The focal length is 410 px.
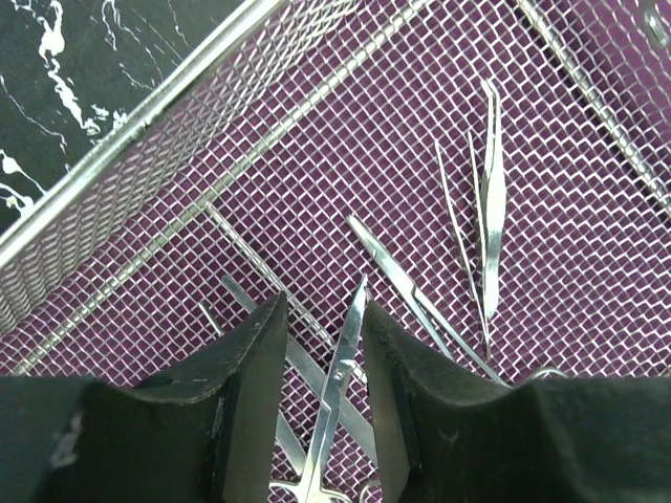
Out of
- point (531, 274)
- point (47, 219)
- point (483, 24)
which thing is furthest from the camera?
point (531, 274)

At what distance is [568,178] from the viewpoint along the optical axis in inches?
7.03

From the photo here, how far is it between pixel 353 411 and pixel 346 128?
13.0 centimetres

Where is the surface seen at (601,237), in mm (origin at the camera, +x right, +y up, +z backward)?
(126, 8, -187)

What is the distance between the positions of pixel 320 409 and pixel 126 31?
0.614ft

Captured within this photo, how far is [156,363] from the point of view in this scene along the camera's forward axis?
0.19m

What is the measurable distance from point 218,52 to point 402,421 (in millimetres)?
102

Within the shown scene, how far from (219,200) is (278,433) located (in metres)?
0.11

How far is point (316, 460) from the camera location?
199mm

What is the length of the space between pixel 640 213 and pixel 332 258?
139 mm

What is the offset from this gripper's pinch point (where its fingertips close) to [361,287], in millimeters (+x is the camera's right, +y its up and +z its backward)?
(17, 4, -35)

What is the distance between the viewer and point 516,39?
16.7 centimetres

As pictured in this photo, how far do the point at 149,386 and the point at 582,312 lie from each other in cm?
19.4

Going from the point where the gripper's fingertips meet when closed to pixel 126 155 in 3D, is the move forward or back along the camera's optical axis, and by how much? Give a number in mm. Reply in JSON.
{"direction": "back", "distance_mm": 29}

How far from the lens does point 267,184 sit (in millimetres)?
179

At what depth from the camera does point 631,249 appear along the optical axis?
18.6 centimetres

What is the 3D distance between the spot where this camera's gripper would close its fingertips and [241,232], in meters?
0.06

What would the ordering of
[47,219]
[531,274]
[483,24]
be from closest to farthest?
[47,219] → [483,24] → [531,274]

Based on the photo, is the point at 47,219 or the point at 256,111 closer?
the point at 47,219

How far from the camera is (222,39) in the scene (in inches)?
4.43

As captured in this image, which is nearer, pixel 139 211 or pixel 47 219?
pixel 47 219

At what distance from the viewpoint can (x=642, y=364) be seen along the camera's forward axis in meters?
0.20

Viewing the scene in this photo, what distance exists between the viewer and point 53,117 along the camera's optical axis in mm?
177

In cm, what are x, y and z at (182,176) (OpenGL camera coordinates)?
(-6.2, 3.3, -17.7)

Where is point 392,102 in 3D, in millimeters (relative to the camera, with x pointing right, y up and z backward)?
(27, 64, -173)

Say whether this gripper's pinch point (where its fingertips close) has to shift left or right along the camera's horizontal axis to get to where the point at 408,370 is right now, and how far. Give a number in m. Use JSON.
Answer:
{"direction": "right", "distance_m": 0.018}

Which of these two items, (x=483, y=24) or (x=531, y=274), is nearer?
(x=483, y=24)
